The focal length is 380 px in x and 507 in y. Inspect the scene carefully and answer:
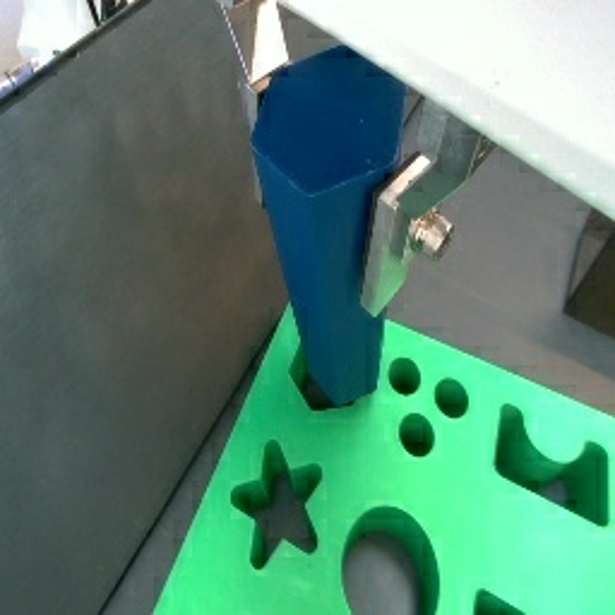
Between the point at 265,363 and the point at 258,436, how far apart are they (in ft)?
0.132

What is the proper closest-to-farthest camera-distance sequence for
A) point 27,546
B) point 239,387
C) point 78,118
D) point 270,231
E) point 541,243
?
point 27,546 → point 78,118 → point 239,387 → point 270,231 → point 541,243

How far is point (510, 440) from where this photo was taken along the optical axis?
25.3 centimetres

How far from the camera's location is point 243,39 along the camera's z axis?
5.02 inches

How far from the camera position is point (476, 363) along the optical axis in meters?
0.256

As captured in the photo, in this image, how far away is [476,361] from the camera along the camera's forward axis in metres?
0.257

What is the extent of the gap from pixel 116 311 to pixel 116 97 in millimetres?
114

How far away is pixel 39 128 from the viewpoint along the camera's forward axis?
0.774ft

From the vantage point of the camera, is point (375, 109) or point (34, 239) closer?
point (375, 109)

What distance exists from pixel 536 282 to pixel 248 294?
10.36 inches

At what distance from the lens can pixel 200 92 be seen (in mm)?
300

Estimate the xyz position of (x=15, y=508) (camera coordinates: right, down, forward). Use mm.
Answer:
(-168, 88, 220)

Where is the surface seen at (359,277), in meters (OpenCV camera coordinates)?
(0.025, -0.010, 0.157)

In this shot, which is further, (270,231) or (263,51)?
(270,231)

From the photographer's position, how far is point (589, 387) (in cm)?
29.6

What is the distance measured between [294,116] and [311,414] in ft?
0.518

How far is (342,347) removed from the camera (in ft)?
0.626

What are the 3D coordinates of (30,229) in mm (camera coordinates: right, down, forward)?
(-167, -38, 231)

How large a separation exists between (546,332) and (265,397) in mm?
245

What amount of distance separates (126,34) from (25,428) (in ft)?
0.694

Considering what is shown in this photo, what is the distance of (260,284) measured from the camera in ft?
1.071

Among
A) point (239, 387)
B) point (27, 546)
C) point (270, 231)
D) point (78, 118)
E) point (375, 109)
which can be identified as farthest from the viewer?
point (270, 231)

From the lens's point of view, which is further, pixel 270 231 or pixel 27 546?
pixel 270 231
